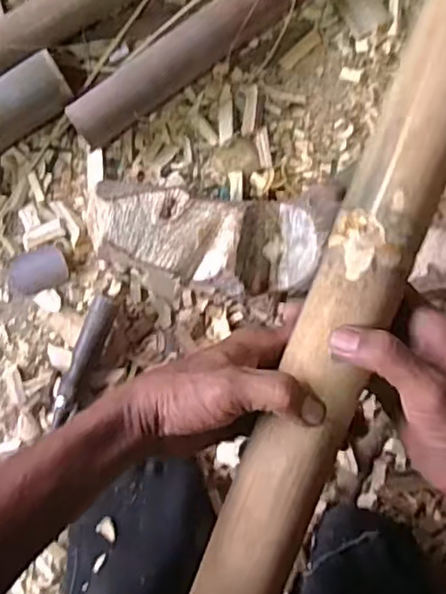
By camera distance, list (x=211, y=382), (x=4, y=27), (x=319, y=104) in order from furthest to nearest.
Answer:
(x=319, y=104), (x=4, y=27), (x=211, y=382)

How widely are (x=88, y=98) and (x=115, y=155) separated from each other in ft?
0.227

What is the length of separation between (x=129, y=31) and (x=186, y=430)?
406 millimetres

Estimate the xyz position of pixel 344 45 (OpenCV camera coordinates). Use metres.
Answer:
(0.118, -0.252, 0.586)

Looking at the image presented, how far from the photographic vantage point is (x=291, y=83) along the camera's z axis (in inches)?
23.19

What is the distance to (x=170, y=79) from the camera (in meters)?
0.539

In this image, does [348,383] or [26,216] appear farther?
[26,216]

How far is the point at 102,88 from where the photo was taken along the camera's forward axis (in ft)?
1.707

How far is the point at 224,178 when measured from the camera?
573 mm

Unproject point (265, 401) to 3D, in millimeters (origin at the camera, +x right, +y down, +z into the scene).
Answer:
(23, 60, 375)

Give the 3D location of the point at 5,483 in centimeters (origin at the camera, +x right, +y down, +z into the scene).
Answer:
(-12.6, 10.5, 34.9)

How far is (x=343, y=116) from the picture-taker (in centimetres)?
58.7

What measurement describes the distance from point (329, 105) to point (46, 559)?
49.9 centimetres

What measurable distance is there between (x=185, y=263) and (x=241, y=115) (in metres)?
0.161

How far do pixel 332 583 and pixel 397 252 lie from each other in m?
0.311

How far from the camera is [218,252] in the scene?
1.710 feet

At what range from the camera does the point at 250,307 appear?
579 mm

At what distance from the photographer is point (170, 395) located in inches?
15.19

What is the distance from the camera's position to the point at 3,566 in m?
0.356

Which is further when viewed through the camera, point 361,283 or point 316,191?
point 316,191

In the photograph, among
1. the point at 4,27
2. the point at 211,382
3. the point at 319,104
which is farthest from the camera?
the point at 319,104

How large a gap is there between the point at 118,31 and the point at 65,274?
25.2 cm

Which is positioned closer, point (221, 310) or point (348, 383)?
point (348, 383)
